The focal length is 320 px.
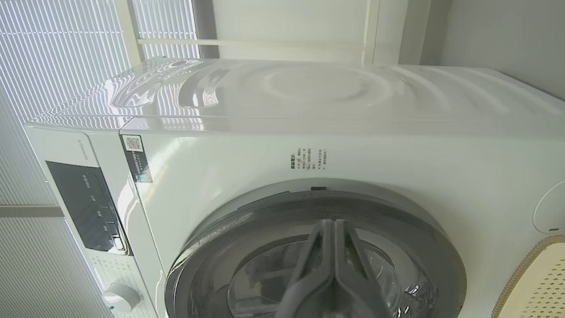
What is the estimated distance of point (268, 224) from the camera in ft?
1.313

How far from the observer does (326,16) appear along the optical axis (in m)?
1.095

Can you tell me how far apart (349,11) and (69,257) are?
1671 mm

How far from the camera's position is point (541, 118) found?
0.422 meters

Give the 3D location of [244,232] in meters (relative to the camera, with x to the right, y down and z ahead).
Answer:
(-0.048, 0.093, 0.407)

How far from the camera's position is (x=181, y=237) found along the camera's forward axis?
46.7 cm

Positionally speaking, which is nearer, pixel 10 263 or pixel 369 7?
pixel 369 7

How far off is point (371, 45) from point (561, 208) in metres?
0.763

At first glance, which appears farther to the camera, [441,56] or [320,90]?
[441,56]

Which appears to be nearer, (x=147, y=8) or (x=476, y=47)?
(x=476, y=47)

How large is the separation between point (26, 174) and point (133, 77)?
1.230 metres

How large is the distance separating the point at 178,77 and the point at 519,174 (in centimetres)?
55.3

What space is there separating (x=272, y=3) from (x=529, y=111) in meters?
0.885

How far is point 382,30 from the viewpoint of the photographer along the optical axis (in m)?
1.095

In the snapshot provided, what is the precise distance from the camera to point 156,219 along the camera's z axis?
45.6 centimetres

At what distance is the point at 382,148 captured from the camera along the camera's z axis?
0.385 m

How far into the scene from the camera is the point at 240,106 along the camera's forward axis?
0.463 metres

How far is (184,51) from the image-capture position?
1.203m

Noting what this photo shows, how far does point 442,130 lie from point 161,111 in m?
0.368

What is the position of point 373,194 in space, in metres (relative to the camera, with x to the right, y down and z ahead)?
(0.112, 0.044, 0.385)

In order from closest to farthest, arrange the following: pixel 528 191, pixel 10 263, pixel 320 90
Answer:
pixel 528 191 < pixel 320 90 < pixel 10 263

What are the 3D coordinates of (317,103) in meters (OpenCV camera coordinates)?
(0.052, -0.082, 0.475)

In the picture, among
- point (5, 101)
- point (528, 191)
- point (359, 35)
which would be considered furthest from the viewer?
point (5, 101)
